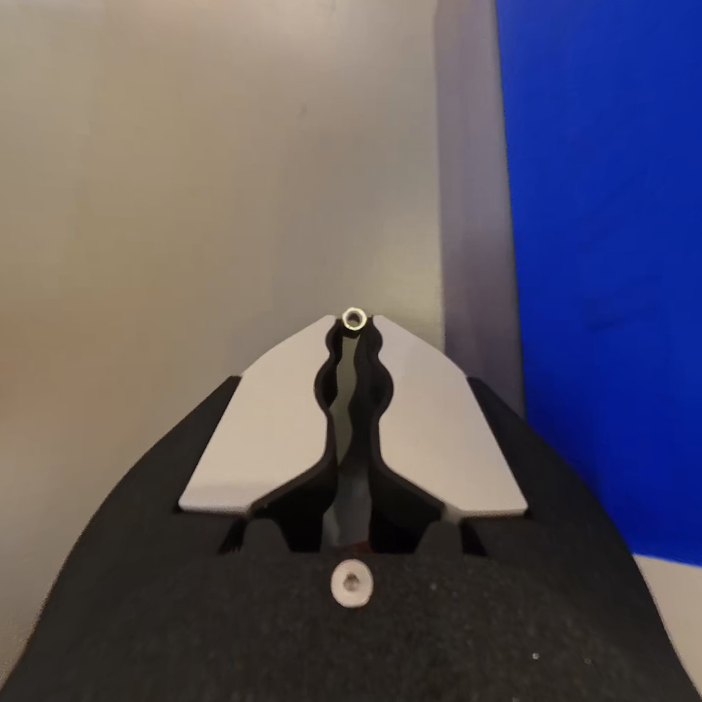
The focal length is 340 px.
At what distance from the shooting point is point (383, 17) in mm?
173

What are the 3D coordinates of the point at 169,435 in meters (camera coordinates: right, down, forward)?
(-0.041, 0.019, 0.078)

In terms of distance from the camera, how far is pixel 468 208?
156 mm

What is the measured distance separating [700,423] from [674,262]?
0.028m

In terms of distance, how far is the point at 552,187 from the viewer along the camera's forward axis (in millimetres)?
111

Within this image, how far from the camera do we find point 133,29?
17.5cm

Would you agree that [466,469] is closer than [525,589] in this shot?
No

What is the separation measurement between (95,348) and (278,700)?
15.4 cm

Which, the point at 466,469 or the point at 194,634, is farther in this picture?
the point at 466,469

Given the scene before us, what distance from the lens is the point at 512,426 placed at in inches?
3.13

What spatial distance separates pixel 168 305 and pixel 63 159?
92mm

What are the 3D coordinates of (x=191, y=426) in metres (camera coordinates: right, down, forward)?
(-0.037, 0.017, 0.080)

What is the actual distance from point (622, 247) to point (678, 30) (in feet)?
0.124

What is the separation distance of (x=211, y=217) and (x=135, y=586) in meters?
0.146

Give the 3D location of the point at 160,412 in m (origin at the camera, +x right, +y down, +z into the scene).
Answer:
(-0.079, 0.025, 0.144)

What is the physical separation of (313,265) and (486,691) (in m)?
0.141

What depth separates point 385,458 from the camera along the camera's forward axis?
0.237 feet

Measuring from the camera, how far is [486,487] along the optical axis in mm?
67

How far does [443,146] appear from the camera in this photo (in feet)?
0.528

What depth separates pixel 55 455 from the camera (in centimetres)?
14.2
